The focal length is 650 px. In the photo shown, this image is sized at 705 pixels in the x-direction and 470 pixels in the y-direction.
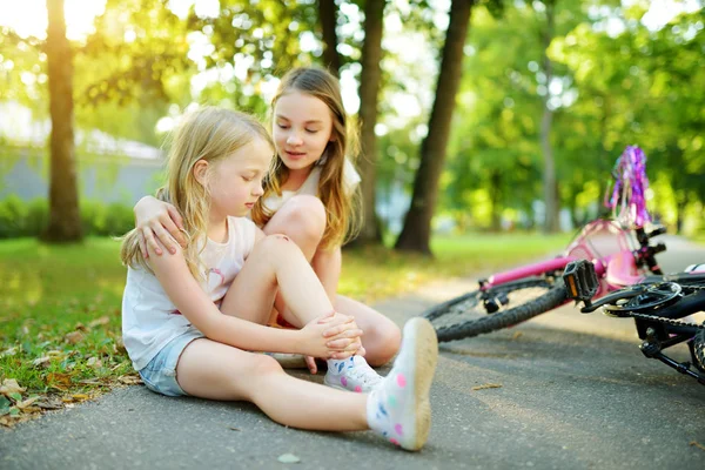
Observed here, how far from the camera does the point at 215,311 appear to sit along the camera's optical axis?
2.26m

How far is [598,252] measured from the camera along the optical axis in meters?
3.58

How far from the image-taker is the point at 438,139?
1010 centimetres

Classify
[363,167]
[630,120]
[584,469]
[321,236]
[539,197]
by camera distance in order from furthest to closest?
[539,197] → [630,120] → [363,167] → [321,236] → [584,469]

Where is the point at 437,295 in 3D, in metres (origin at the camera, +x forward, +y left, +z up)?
(6.11, -0.79, -0.56)

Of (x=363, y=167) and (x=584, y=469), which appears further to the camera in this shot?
(x=363, y=167)

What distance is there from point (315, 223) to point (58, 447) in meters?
1.30

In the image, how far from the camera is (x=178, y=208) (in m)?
2.45

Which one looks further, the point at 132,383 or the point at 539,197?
the point at 539,197

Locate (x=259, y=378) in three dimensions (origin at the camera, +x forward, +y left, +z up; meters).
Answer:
(2.11, 0.30, -0.46)

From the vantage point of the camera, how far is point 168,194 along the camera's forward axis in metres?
2.51

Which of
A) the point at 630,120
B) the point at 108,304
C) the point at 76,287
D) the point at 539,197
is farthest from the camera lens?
the point at 539,197

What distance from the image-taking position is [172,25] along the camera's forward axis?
28.2 feet

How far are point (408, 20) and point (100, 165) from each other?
901cm

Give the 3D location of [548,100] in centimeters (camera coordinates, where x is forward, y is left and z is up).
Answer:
(2498, -747, 513)

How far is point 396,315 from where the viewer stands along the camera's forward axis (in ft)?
15.6

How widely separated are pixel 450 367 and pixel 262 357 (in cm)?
114

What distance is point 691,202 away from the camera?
3275 cm

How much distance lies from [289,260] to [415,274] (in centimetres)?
555

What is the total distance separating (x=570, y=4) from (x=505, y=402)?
24.4 meters

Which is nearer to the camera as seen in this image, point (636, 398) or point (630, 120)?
point (636, 398)

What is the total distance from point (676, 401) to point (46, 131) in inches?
589

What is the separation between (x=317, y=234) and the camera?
2.77 m
